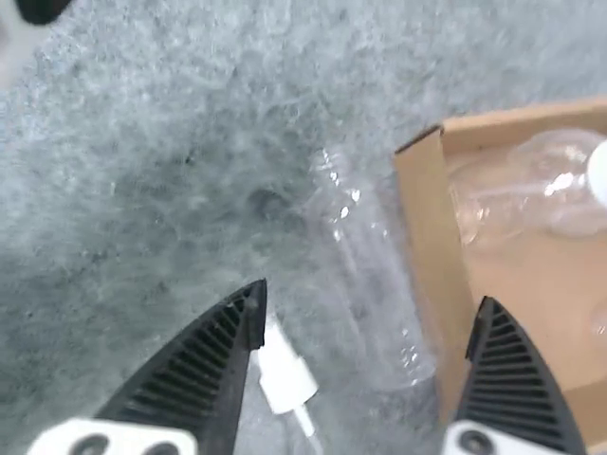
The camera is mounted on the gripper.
1. dist the cardboard box at (427, 228) to the grey desk at (143, 171), in inches?
~5.5 inches
2. I need to know if the cardboard box at (427, 228) is closer than 11 inches to the camera.
yes
3. How do the point at (191, 86) and the point at (551, 176) compare, which is closer to the camera?
the point at (191, 86)
4. Which one is more in the foreground, the grey desk at (143, 171) or the point at (217, 394)?
the point at (217, 394)
5. How far back from the lens is the point at (77, 115), in inches?
~7.9 inches
6. Under 4.2 inches from the camera, the point at (139, 174)?
no
7. nearer the camera? the point at (507, 372) or the point at (397, 130)
the point at (507, 372)
8. Find the real distance, not the image one, between the point at (139, 174) and the point at (551, 176). Give it in inches.
~8.8 inches
